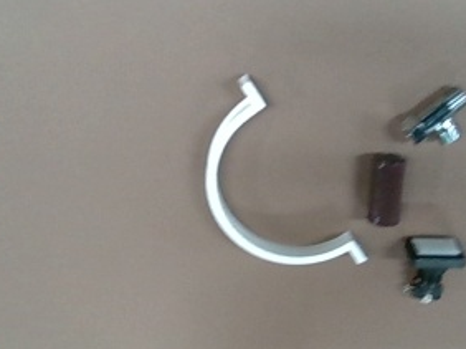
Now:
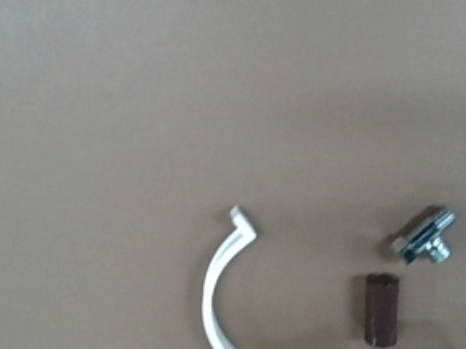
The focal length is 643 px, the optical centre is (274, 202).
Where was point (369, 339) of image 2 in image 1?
[372, 218]
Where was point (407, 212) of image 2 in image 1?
[420, 91]
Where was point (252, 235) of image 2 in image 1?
[260, 104]
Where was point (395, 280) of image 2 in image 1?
[402, 160]
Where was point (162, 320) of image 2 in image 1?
[166, 187]
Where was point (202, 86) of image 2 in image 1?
out of view
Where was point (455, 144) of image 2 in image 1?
out of view
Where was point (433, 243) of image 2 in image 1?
[444, 125]
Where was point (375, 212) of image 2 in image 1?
[388, 89]
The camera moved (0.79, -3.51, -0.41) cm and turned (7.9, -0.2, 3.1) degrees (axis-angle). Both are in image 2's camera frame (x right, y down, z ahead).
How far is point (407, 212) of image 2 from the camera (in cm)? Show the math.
Match in image 1: (420, 91)
Lens distortion: small
Without the rotation = (420, 91) rotated by (-7.9, 0.2, -3.1) degrees = (416, 173)
Parallax in y = 173 - 212 = -39 px
Pixels from centre = 173 - 202 = -29 px
Depth = (focal length · move down - pixels from centre · move ahead) / parallax = (643 · (-3.51) - (-29) · (-0.41)) / (-39) = (-2256.93 - 11.89) / (-39) = -2268.82 / (-39) = 58.2 cm
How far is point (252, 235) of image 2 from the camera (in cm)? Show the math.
Match in image 1: (260, 104)
Lens distortion: small
Without the rotation = (260, 104) rotated by (-7.9, 0.2, -3.1) degrees = (260, 194)
Parallax in y = 194 - 235 = -41 px
Pixels from centre = 194 - 202 = -8 px
Depth = (focal length · move down - pixels from centre · move ahead) / parallax = (643 · (-3.51) - (-8) · (-0.41)) / (-41) = (-2256.93 - 3.28) / (-41) = -2260.21 / (-41) = 55.1 cm
